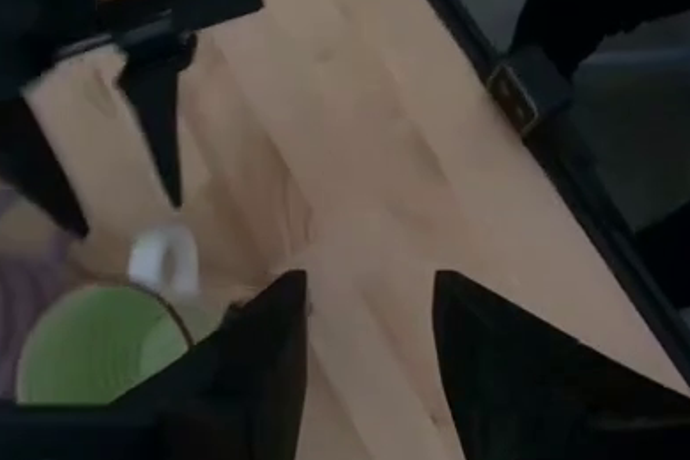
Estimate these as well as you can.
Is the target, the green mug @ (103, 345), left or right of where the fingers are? Pretty sure it's left.
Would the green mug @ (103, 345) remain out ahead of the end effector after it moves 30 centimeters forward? no
